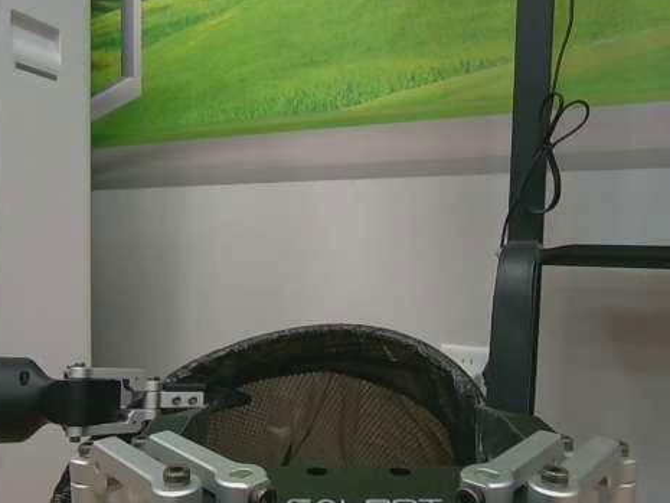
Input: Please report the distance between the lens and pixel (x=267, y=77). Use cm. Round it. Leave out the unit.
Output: 99
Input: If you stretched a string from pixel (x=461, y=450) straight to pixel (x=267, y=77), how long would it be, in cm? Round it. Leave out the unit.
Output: 84
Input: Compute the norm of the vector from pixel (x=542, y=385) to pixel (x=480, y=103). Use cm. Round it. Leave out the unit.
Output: 42
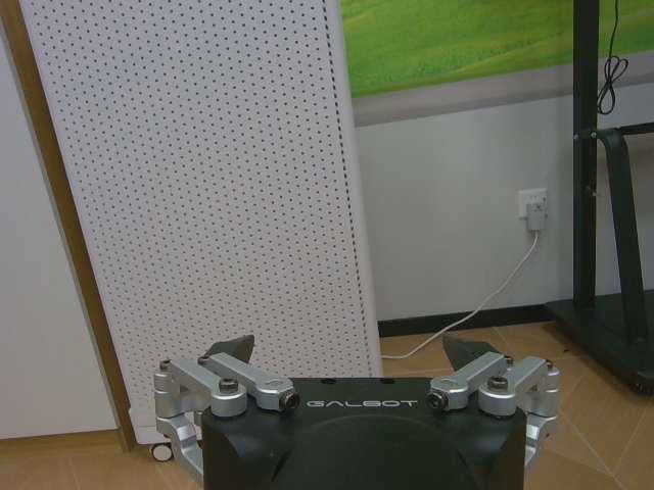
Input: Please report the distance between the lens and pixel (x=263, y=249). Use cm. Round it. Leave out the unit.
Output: 77
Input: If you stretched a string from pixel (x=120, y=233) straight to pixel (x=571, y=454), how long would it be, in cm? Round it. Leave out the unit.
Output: 97
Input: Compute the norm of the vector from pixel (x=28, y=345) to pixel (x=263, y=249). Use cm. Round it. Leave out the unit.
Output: 58
